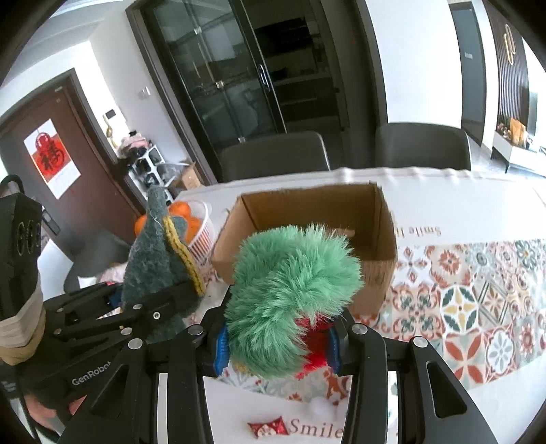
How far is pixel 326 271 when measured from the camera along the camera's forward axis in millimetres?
77

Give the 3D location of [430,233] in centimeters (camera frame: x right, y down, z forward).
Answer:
(33.0, -0.3, 36.2)

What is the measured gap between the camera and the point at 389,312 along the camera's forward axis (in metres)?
0.295

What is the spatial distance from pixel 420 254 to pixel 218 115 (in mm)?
1649

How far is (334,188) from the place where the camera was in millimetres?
311

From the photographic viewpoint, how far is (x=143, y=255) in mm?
125

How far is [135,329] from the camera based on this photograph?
3.35 inches

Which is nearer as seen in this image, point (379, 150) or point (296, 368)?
point (296, 368)

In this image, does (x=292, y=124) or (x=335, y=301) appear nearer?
(x=335, y=301)

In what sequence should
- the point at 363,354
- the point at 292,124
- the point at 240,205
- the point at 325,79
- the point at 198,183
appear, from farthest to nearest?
the point at 292,124, the point at 325,79, the point at 198,183, the point at 240,205, the point at 363,354

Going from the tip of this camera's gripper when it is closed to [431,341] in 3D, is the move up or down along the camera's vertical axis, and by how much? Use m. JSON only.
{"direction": "down", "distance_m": 0.131}

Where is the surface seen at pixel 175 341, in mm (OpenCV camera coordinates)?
(-39, 41, 67)

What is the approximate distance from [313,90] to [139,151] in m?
2.476

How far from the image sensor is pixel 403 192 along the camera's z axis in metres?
0.468

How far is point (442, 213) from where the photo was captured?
384mm

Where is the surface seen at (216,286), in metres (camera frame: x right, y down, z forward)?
(-0.128, 0.111, 0.434)

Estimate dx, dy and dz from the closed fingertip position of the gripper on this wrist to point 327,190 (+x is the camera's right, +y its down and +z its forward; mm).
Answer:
(79, -106, 187)

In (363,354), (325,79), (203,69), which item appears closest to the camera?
(363,354)

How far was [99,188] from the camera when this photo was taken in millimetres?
1399

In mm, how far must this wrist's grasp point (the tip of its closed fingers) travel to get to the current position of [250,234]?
272

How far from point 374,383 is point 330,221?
329 mm

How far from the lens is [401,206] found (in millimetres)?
437

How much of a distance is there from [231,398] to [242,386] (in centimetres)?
3.1

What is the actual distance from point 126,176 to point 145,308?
6.667 ft

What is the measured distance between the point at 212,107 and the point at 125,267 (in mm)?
1481

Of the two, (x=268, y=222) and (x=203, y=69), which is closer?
(x=268, y=222)

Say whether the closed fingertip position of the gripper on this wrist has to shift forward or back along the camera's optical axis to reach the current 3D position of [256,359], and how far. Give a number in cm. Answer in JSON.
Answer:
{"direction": "back", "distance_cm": 5.6}
